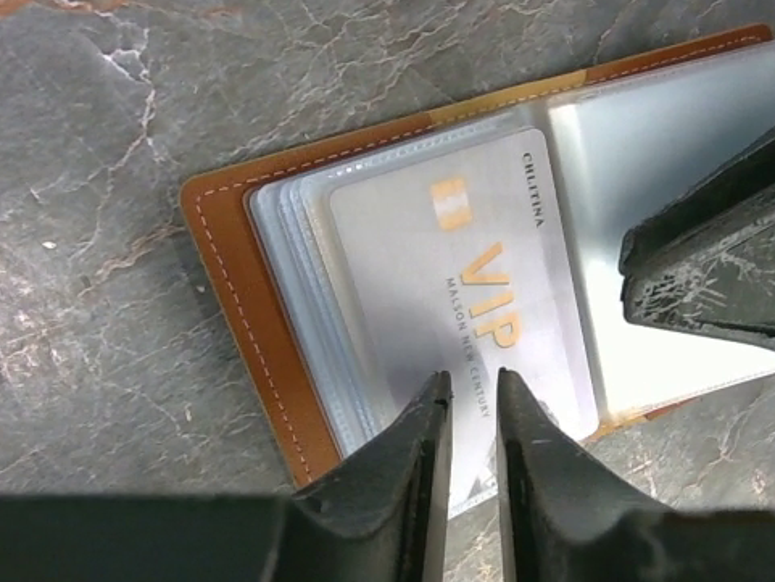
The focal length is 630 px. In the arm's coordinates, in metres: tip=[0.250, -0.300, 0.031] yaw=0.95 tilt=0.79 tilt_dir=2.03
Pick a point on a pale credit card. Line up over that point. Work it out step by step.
Pale credit card: at (461, 286)
Where the gripper would land: (457, 382)
Error right in the picture ≈ 0.001 m
Error up in the picture ≈ 0.024 m
Picture right, in the arm's axes = (cos(yaw), sin(yaw)) = (cos(0.95), sin(0.95)) = (0.582, 0.813)
Picture up, in the arm's axes = (-sin(yaw), cos(yaw)) = (-0.813, 0.582)
Move = error right × picture right + error up × picture up = 0.001 × (0.582, 0.813) + 0.024 × (-0.813, 0.582) = (-0.019, 0.015) m
New position = tip + move = (0.250, -0.300) + (-0.019, 0.015) = (0.231, -0.285) m
Length of the move = √((-0.019)² + 0.015²) = 0.024 m
Lined up before the move (within 0.02 m)? 0.024 ≥ 0.02, so no
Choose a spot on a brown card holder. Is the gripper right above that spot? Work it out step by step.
Brown card holder: at (215, 208)
Where the gripper would land: (457, 382)
Error right in the picture ≈ -0.052 m
Error up in the picture ≈ 0.043 m
Picture right, in the arm's axes = (cos(yaw), sin(yaw)) = (cos(0.95), sin(0.95)) = (0.582, 0.813)
Picture up, in the arm's axes = (-sin(yaw), cos(yaw)) = (-0.813, 0.582)
Move = error right × picture right + error up × picture up = -0.052 × (0.582, 0.813) + 0.043 × (-0.813, 0.582) = (-0.065, -0.017) m
New position = tip + move = (0.250, -0.300) + (-0.065, -0.017) = (0.185, -0.317) m
Length of the move = √((-0.065)² + (-0.017)²) = 0.067 m
Lined up (within 0.02 m)? 0.067 ≥ 0.02, so no
